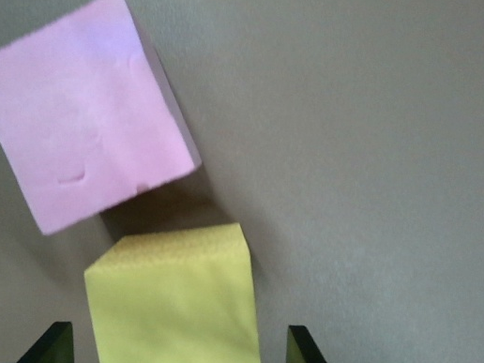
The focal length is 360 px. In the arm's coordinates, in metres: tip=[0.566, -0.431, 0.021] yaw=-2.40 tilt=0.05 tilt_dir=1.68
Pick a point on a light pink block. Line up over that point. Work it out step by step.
Light pink block: at (76, 98)
Going straight down, the gripper lands at: (180, 343)
Offset right in the picture ≈ -0.030 m
Offset up in the picture ≈ 0.103 m
Picture right, in the arm's axes = (cos(yaw), sin(yaw)) = (cos(-2.40), sin(-2.40)) = (-0.737, -0.675)
Picture up, in the arm's axes = (-sin(yaw), cos(yaw)) = (0.675, -0.737)
Move = offset right * picture right + offset up * picture up = -0.030 * (-0.737, -0.675) + 0.103 * (0.675, -0.737) = (0.092, -0.056) m
Target = tip + move = (0.566, -0.431) + (0.092, -0.056) = (0.658, -0.487) m
Distance to move = sqrt(0.092^2 + (-0.056)^2) = 0.108 m
Lined up before moving (within 0.02 m)? 0.108 >= 0.02, so no
